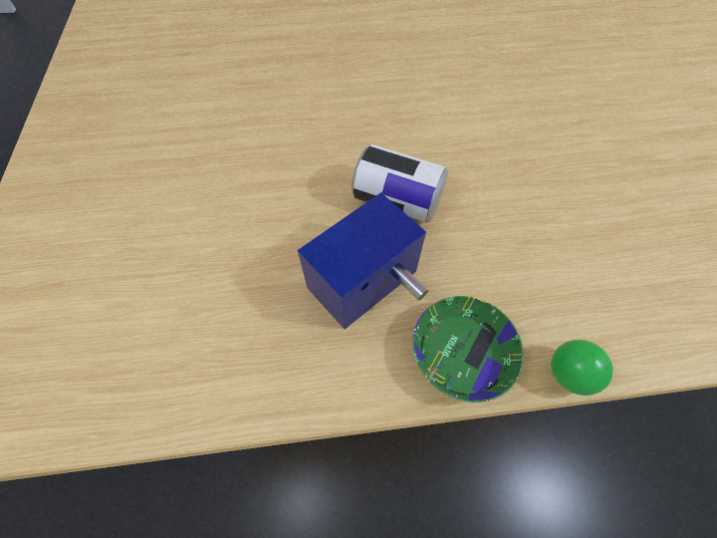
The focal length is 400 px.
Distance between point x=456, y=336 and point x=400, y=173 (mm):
206
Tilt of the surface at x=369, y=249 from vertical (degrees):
90
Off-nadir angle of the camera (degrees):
29
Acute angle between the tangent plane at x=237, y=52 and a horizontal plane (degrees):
0
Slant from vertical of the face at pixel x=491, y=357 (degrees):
90
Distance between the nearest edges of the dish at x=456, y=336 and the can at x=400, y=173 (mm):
109
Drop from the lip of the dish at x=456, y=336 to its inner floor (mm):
26
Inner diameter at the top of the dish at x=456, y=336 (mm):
114
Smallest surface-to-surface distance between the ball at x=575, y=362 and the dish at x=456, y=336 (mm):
31
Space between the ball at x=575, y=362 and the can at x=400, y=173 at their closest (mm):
208
